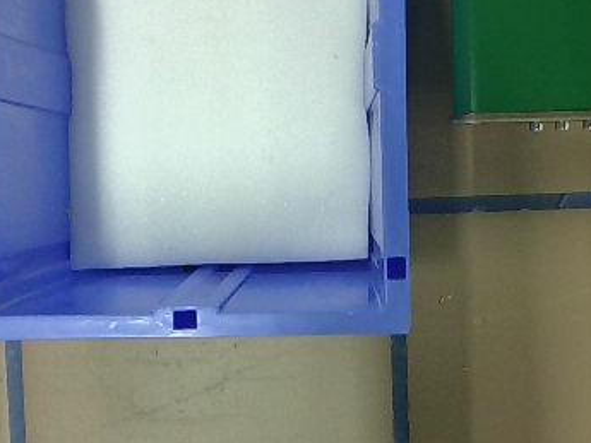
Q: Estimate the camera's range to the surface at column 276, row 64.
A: The camera is 47.2 centimeters from the surface at column 276, row 64.
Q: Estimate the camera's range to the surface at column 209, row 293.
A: The camera is 42.7 centimeters from the surface at column 209, row 293.
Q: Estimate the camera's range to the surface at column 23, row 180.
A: The camera is 43.5 centimeters from the surface at column 23, row 180.
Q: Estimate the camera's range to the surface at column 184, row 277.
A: The camera is 49.2 centimeters from the surface at column 184, row 277.
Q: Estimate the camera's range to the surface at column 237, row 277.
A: The camera is 46.8 centimeters from the surface at column 237, row 277.
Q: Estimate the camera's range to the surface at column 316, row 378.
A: The camera is 54.9 centimeters from the surface at column 316, row 378.
